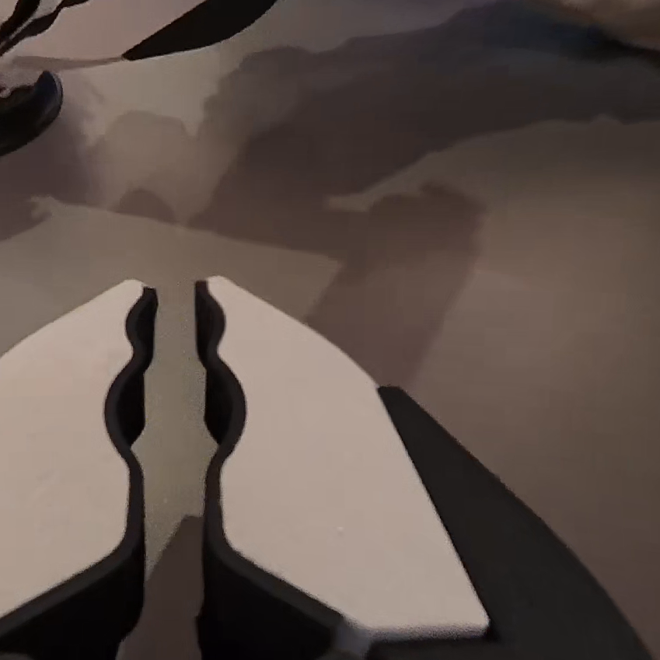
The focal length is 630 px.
* **range to the table located at <567, 313>:** 25 centimeters
* **viewer distance to point <312, 590>:** 7 centimeters
* **point <504, 294> depth (from camera):** 25 centimeters
* **point <135, 582> or point <180, 138> farther away:** point <180, 138>
* **point <380, 419> depth from viewpoint:** 9 centimeters
